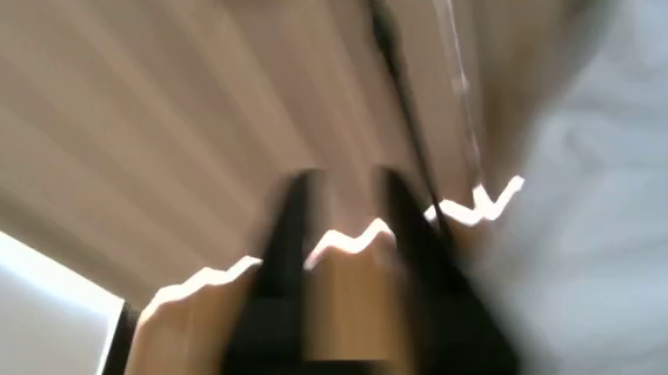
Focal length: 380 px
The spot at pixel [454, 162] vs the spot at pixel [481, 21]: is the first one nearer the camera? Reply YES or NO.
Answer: NO.
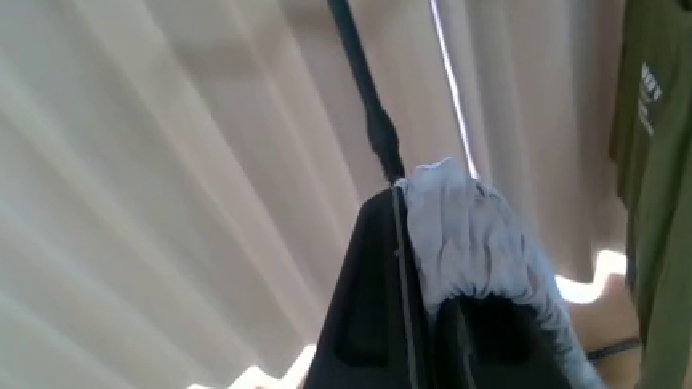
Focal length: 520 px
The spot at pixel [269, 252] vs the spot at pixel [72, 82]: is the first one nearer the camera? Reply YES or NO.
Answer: NO.
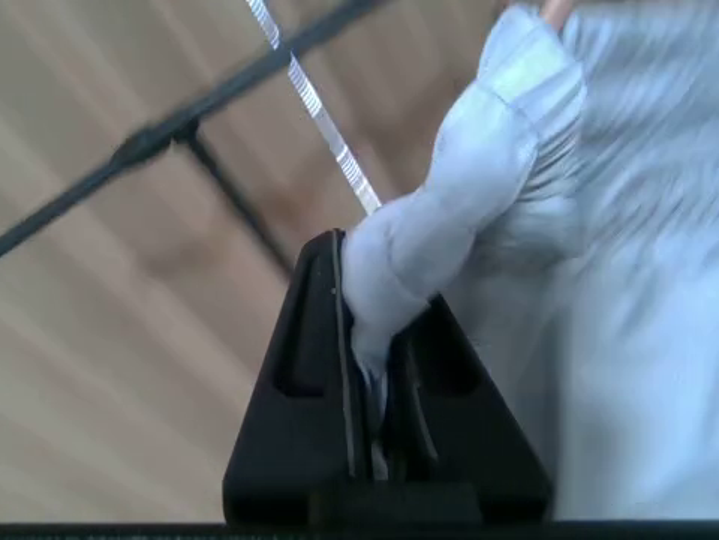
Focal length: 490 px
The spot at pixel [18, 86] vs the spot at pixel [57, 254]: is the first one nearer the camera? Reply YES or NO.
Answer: YES.
